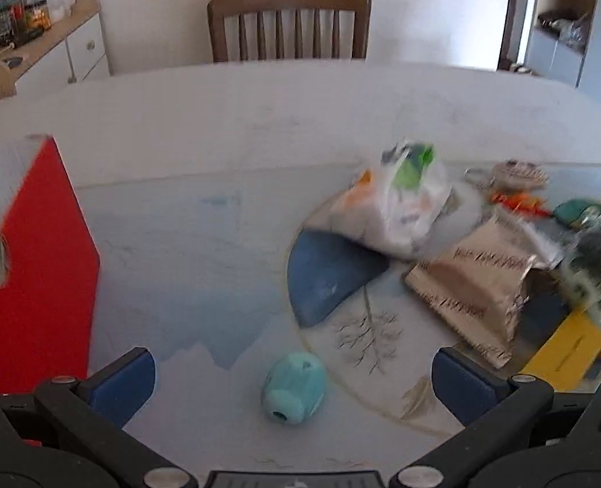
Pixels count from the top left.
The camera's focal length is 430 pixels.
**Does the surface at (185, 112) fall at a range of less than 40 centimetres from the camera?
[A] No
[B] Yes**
A

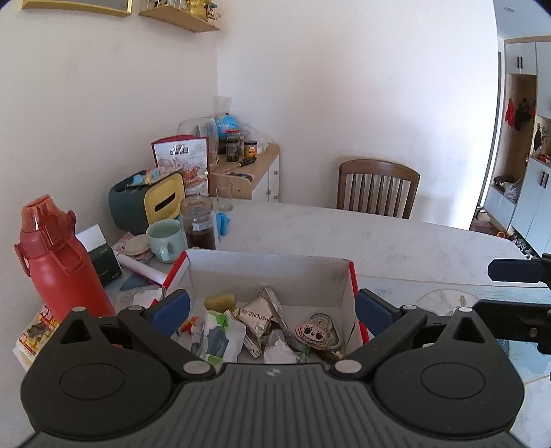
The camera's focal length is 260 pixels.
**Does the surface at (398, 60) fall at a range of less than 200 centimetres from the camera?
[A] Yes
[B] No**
A

